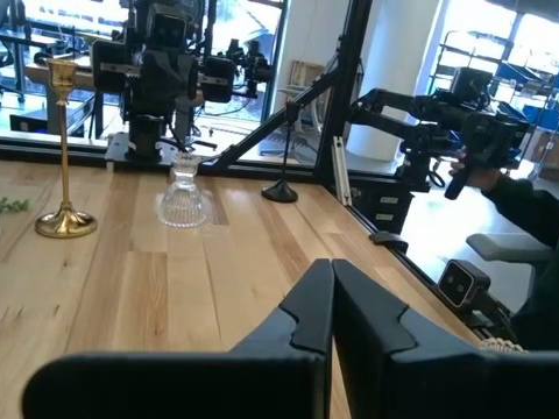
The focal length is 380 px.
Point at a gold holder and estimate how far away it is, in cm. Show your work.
Location: (64, 225)
Edges: (66, 61), (66, 238)
Apparent span = 238 − 61 = 177 px
Physical span ≈ 20.2 cm
Depth = focal length × physical span ÷ apparent span = 380 × 20.2 ÷ 177 = 43.4 cm
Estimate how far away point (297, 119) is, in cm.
79.0
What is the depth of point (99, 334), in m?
0.317
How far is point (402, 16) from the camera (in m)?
3.777
